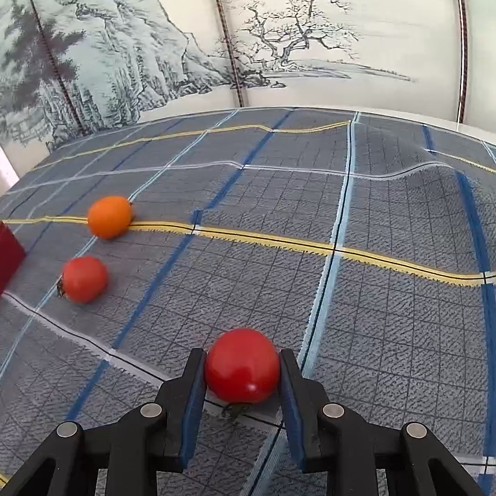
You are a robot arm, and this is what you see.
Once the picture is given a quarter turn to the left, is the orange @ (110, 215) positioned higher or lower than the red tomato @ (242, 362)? lower
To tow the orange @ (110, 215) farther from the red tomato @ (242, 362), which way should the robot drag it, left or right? left
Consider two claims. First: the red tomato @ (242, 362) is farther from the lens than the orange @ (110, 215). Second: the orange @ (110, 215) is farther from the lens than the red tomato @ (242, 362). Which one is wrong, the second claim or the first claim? the first claim
